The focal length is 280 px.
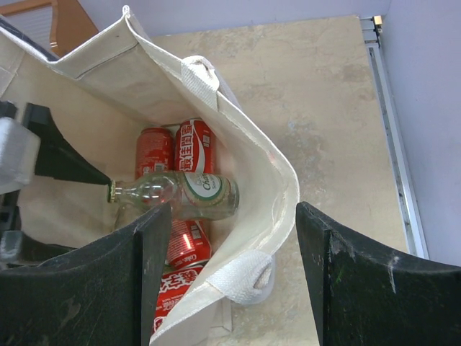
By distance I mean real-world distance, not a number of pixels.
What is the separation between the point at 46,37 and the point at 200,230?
41.0 centimetres

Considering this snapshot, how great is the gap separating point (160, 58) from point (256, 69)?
383 millimetres

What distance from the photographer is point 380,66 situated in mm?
549

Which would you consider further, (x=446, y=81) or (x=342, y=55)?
(x=342, y=55)

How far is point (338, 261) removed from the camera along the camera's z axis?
0.088m

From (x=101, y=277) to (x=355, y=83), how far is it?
556 millimetres

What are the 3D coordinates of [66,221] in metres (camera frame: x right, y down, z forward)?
(-0.222, 0.058, 0.369)

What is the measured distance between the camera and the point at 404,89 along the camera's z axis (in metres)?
0.503

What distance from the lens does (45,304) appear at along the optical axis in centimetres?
5.3

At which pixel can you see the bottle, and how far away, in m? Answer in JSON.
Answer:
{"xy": [188, 195], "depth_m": 0.359}

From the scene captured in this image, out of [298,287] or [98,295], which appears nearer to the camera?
[98,295]

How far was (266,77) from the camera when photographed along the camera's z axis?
1.810 feet

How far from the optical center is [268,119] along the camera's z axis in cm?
51.9

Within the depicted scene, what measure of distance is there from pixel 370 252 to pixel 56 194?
0.387 meters

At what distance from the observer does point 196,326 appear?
39.1 centimetres

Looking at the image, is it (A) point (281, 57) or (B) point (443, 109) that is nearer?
(B) point (443, 109)

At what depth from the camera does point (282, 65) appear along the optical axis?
55.8 centimetres

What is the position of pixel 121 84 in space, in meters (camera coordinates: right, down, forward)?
(-0.120, -0.097, 0.296)
